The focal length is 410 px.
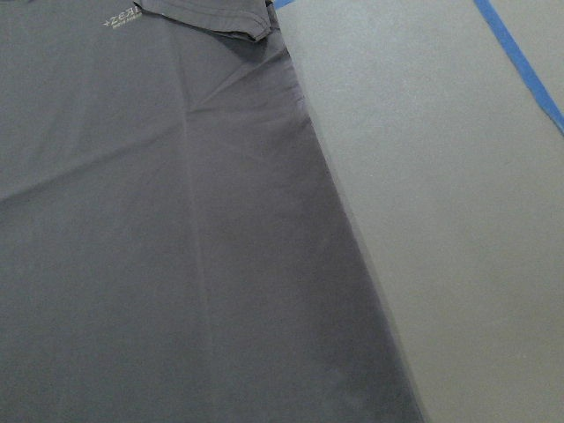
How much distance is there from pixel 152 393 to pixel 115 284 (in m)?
0.095

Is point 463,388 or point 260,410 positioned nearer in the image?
point 463,388

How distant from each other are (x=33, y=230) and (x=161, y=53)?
21.1cm

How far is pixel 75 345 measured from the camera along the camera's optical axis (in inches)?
13.41

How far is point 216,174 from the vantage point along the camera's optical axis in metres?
0.348

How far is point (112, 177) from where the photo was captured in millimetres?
378

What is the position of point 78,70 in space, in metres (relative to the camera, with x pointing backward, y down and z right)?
(-0.430, -0.148, -0.216)

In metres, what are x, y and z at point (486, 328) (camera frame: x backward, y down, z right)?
(-0.261, 0.076, 0.130)

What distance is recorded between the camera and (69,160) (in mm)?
399

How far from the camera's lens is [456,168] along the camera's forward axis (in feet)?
0.963

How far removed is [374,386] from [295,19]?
12.24 inches

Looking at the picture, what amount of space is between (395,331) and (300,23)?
0.900 ft

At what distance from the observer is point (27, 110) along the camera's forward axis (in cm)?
43.5

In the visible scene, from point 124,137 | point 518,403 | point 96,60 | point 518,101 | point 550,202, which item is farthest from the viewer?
point 96,60

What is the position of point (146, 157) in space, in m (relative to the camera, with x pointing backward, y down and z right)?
(-0.374, -0.049, -0.125)

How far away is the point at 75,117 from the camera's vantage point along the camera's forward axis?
0.413 meters

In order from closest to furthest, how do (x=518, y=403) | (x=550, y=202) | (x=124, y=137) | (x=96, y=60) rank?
(x=518, y=403) → (x=550, y=202) → (x=124, y=137) → (x=96, y=60)

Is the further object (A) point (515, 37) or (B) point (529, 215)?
(A) point (515, 37)

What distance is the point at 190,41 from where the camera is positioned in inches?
15.67

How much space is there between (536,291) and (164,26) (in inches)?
15.74

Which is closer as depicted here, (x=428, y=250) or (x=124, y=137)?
(x=428, y=250)

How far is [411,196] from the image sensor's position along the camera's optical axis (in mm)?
297

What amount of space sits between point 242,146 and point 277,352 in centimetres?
16.8
